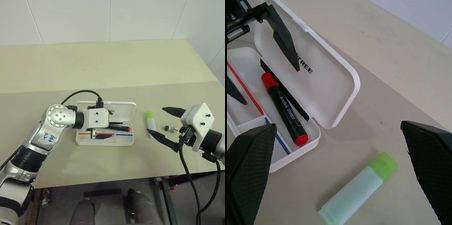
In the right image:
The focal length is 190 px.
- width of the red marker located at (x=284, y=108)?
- 1.6 cm
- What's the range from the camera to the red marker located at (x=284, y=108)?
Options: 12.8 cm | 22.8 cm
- 22.8 cm
